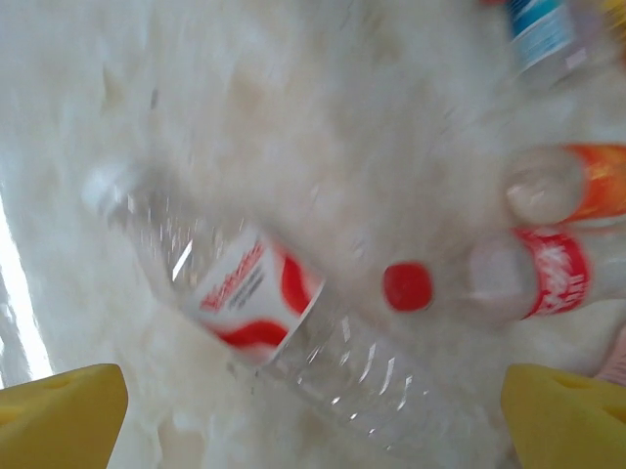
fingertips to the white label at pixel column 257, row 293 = 90 mm
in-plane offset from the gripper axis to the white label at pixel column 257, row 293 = left 26 mm; down 28 mm
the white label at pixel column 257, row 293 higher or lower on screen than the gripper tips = higher
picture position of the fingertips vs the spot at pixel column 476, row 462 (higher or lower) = higher
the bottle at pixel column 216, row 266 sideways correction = left 44 mm
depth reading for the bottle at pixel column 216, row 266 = 175 mm
